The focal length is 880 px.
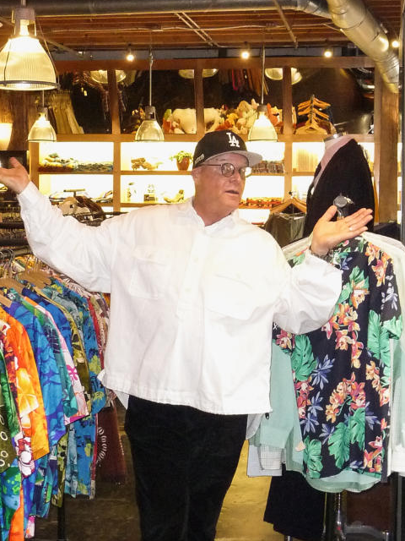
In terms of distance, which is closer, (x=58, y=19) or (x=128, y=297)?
(x=128, y=297)

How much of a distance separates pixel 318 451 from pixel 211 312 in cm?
72

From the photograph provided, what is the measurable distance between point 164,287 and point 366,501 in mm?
2069

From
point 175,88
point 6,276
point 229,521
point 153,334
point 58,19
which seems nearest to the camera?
point 153,334

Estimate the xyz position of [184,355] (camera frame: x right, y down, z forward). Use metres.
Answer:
(-0.06, 0.26, 2.75)

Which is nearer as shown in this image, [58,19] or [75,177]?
[58,19]

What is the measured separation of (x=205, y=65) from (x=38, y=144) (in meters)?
2.68

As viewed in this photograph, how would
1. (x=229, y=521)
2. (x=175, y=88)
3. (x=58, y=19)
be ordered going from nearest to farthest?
(x=229, y=521), (x=58, y=19), (x=175, y=88)

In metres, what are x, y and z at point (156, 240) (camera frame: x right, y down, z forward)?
(-0.15, -0.10, 2.83)

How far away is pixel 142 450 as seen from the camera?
285 cm

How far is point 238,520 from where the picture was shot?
175 inches

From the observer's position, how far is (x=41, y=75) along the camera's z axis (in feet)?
15.6

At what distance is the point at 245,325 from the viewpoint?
277 cm

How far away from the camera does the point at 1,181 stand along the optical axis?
2858 mm

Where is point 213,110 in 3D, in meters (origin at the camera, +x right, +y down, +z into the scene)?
(0.15, -2.16, 11.87)

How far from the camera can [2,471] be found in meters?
2.84

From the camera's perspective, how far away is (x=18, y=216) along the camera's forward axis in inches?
316

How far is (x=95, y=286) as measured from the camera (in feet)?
9.67

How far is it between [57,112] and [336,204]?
9744 mm

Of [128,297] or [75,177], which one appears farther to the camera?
[75,177]

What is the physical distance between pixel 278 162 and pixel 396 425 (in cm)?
889

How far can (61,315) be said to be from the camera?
3449 mm

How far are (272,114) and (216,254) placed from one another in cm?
867
